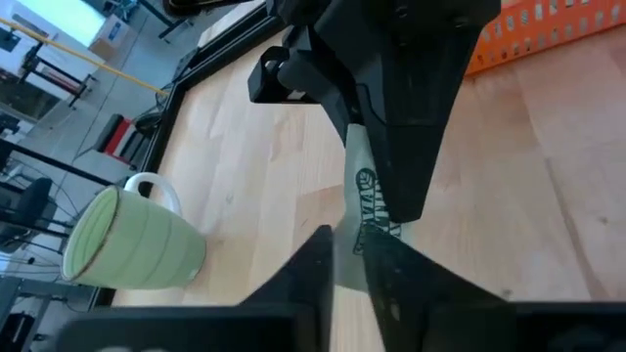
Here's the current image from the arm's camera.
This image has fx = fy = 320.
Question: How do I get my jaws over to the green mug? Need all three directions.
Answer: 16.3 centimeters to the left, 9.1 centimeters down and 13.4 centimeters forward

